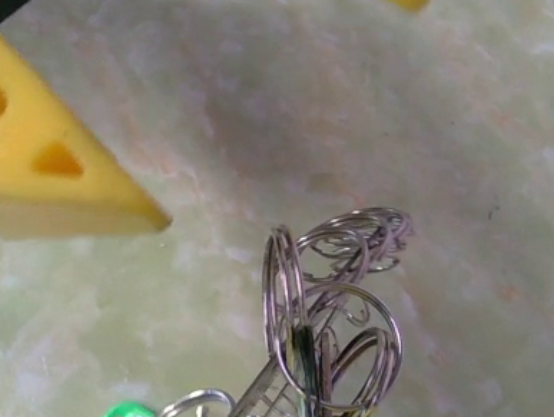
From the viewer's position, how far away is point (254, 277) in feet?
0.941

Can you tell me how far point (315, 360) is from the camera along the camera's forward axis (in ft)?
0.286

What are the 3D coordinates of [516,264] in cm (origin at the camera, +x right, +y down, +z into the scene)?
(13.6, 3.2, 30.9)

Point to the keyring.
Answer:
(324, 304)

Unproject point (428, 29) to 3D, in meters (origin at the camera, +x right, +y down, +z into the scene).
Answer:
(0.107, -0.126, 0.392)

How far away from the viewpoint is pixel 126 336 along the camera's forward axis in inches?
10.43

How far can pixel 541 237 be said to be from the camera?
32.0 centimetres

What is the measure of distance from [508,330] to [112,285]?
8.14 inches

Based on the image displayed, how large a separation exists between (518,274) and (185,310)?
0.185 m

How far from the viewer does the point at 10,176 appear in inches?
2.93

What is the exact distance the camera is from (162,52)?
1.152ft

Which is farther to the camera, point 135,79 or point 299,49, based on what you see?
point 299,49

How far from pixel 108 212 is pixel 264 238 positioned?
0.726ft

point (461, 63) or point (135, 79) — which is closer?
point (135, 79)

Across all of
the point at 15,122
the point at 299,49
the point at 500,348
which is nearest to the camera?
the point at 15,122

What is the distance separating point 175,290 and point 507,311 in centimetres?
17.7

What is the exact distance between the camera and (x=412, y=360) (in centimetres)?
27.5

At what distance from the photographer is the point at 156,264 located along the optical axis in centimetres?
28.4
